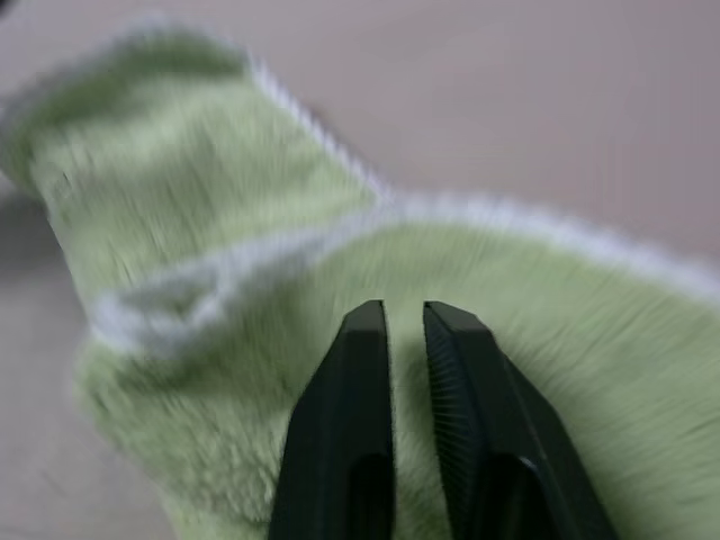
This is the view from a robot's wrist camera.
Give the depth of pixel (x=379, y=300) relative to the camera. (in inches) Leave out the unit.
3

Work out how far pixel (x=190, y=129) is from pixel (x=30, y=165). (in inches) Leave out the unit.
2

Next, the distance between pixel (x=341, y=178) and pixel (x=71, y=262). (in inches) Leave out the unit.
3

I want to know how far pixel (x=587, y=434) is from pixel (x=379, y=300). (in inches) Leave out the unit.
2

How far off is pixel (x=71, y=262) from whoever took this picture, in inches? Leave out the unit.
5

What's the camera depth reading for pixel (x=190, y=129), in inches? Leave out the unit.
6

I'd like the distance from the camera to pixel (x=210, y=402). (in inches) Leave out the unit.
3

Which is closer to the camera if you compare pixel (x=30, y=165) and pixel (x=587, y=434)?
pixel (x=587, y=434)

